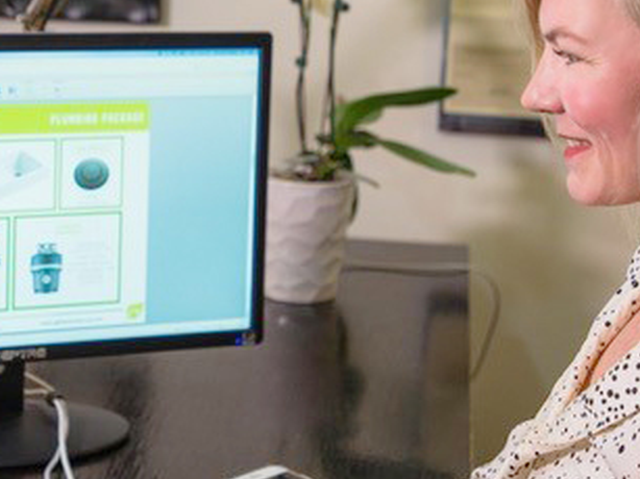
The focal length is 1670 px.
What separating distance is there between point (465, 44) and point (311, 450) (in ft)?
3.09

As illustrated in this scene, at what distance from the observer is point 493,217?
2.53 metres

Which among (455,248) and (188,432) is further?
(455,248)

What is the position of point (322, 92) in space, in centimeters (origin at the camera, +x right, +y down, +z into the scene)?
(0, -22, 252)

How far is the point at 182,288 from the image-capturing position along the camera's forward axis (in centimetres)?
175

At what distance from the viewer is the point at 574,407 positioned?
1244mm

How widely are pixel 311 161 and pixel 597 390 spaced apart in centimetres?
109

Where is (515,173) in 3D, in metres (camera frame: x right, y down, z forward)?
(0.29, -0.10, 2.52)

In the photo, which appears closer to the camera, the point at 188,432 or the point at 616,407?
the point at 616,407

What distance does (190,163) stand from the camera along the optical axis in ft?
5.69

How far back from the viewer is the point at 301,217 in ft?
7.23

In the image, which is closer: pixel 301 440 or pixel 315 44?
pixel 301 440

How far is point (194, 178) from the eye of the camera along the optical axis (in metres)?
1.74

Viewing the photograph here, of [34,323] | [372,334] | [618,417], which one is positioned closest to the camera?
[618,417]

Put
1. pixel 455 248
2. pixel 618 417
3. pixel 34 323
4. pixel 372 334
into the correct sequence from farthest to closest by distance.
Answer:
pixel 455 248
pixel 372 334
pixel 34 323
pixel 618 417

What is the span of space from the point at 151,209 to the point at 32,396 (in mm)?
257

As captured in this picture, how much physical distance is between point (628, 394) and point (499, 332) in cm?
139

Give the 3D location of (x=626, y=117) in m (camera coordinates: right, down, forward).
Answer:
(0.22, -0.09, 1.20)

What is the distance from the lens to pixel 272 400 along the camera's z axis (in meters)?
1.85

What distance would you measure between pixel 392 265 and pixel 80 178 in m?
0.84

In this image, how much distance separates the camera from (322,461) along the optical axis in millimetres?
1665

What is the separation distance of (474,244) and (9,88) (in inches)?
42.7

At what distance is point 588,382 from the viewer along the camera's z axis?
1.40 m
